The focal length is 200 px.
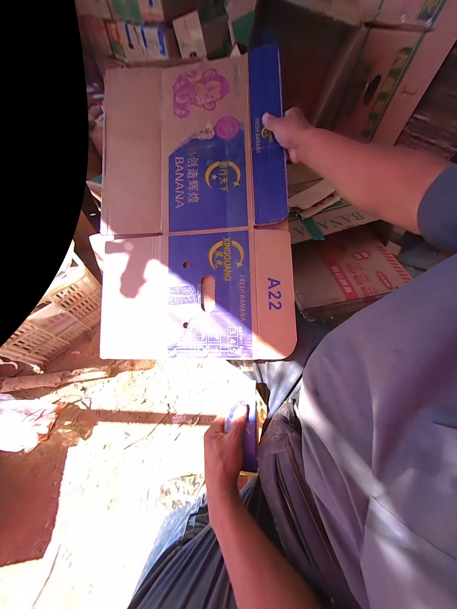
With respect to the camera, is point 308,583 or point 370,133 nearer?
point 308,583

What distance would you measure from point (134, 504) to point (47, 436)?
1.310 feet

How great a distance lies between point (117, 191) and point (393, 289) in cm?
86.8

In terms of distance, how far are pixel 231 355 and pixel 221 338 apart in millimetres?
39

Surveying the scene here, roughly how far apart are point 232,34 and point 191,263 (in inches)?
63.46

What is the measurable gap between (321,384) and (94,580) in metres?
0.887

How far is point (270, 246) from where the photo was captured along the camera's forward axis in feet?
1.360

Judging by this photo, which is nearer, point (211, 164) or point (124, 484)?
point (211, 164)

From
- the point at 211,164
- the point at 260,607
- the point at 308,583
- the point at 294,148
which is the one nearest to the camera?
the point at 260,607

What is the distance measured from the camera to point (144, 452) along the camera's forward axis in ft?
2.325

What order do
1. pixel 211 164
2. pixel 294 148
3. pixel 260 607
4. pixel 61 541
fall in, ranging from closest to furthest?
pixel 260 607
pixel 294 148
pixel 211 164
pixel 61 541

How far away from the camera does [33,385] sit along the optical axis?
77.8 centimetres

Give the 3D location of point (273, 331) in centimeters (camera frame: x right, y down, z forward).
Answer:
(8.9, 5.3, 39.4)

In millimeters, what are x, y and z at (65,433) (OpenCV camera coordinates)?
(-596, 472, 729)

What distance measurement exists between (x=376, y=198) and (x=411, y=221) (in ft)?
0.213

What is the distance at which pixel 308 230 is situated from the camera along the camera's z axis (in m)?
0.608

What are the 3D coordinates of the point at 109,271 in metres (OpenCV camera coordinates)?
(-0.277, -0.077, 0.461)

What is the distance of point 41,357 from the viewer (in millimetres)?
809

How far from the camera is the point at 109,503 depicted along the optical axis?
0.642m

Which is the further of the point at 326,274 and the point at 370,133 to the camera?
the point at 370,133

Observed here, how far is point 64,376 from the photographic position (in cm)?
79.1

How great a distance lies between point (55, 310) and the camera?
2.396 feet

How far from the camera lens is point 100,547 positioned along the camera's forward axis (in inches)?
23.46
